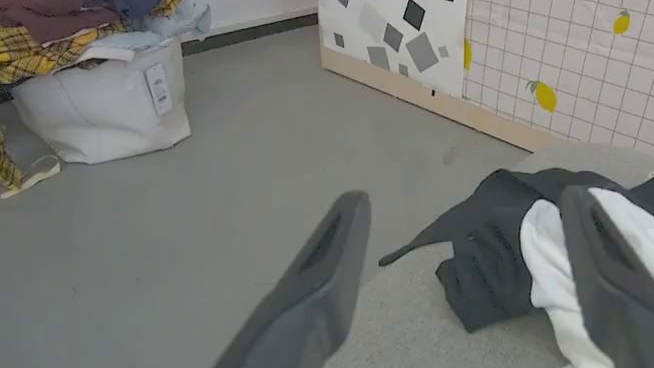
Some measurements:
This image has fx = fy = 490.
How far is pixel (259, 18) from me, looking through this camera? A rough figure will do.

76 inches

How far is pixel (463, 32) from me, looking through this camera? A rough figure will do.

46 inches

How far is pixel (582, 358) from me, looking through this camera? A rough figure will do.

10 inches

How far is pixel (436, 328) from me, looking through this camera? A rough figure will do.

13 inches

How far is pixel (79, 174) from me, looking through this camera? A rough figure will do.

51 inches

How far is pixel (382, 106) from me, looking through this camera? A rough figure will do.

57 inches

